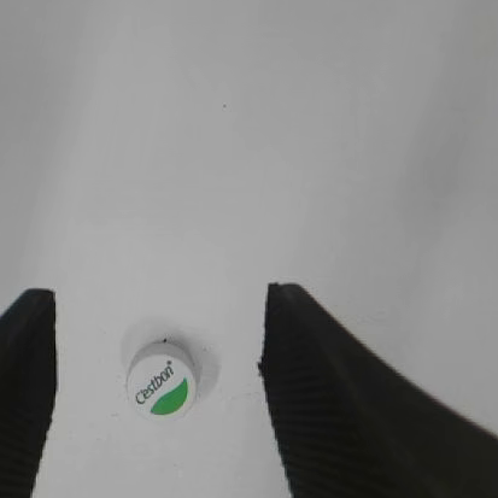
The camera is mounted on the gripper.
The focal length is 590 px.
Using the gripper's own axes, the move from the fingertips to the cap seen at [162, 384] is 0.1 inches right, 4.0 inches down and 3.9 inches forward.
